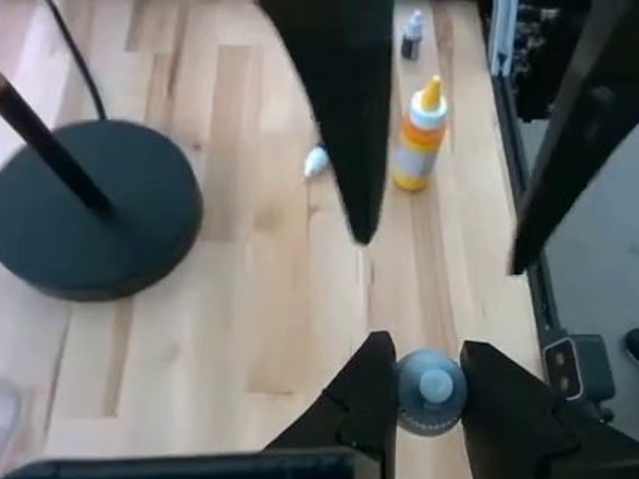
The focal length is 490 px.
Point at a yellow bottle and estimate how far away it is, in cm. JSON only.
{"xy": [423, 124], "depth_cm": 35.9}
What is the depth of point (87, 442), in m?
0.33
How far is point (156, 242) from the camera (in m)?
0.36
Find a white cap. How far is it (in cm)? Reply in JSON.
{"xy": [436, 385], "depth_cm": 9.0}
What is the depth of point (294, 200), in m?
0.42
